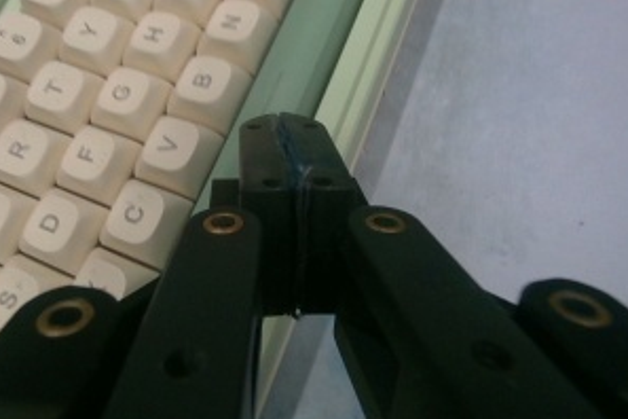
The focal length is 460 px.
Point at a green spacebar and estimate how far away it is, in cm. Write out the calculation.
Pixel: (307, 43)
Edge pixels: (272, 47), (327, 73)
Span in the image = √((327 - 272)² + (73 - 47)²) = 61 px
Real span ≈ 1.6 cm
Distance = focal length · real span / span in the image = 460 · 1.6 / 61 = 12.1 cm
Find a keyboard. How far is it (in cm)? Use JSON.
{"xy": [24, 153], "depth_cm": 11.7}
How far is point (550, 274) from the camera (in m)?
0.114
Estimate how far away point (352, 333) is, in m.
0.083
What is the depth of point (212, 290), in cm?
6.4
